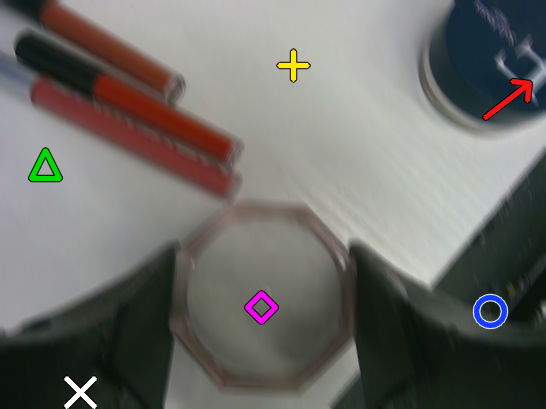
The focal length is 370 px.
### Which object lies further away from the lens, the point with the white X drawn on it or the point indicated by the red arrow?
the point indicated by the red arrow

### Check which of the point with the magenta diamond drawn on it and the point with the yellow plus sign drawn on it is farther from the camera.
the point with the yellow plus sign drawn on it

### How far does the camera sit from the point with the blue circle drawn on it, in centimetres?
16.2 cm

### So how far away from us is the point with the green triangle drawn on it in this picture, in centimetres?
15.6 cm

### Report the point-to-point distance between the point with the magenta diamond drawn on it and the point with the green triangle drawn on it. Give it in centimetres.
11.2 cm

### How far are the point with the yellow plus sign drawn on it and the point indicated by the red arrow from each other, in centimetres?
9.9 cm

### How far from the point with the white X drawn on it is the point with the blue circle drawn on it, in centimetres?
16.4 cm

